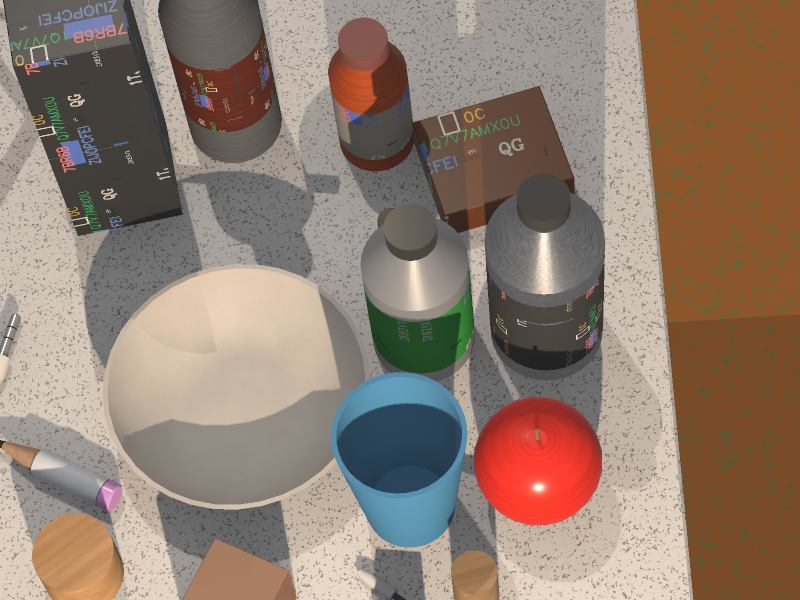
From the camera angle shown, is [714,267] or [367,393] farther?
[714,267]

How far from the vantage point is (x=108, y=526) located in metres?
1.509

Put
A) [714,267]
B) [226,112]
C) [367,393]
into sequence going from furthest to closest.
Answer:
[714,267]
[226,112]
[367,393]

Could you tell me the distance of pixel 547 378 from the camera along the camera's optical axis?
5.020 feet

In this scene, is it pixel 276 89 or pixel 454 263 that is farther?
pixel 276 89

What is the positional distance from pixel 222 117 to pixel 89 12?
16.1 centimetres

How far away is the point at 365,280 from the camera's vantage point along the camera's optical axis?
1455mm

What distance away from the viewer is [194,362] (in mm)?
1548

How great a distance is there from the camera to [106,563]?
145.8cm

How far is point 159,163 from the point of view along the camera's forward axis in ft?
5.039

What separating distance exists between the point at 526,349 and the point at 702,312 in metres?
1.111

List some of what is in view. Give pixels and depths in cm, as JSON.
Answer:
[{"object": "bottle", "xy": [418, 294], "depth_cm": 144.0}, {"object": "cylinder", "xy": [77, 559], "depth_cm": 146.1}]

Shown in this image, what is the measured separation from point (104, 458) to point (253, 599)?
0.155 metres

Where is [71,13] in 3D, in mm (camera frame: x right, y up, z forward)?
(-186, 162, 1423)

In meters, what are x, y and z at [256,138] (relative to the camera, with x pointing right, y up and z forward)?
(-0.091, 0.102, 1.594)

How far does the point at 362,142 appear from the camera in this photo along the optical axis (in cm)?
157.2

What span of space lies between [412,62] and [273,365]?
9.16 inches

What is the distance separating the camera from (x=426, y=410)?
144.6 centimetres
